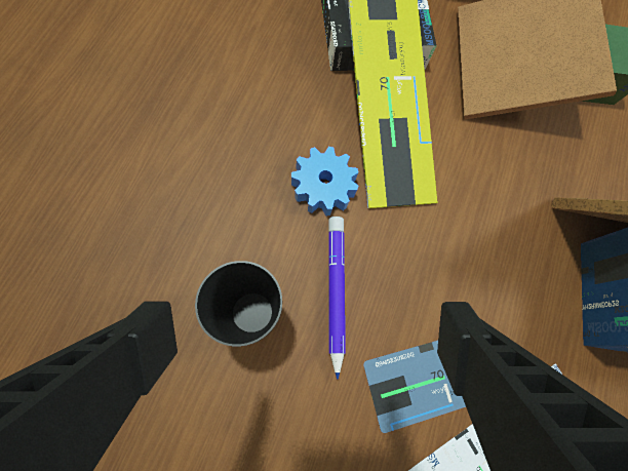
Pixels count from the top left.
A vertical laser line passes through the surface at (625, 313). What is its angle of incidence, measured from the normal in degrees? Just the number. 90
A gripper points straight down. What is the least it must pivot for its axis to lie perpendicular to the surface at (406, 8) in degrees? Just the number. 12
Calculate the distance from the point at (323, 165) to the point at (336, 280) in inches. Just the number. 3.8
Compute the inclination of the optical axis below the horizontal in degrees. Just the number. 74
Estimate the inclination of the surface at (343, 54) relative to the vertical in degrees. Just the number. 0
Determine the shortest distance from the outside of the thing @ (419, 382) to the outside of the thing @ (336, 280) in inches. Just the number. 0.7
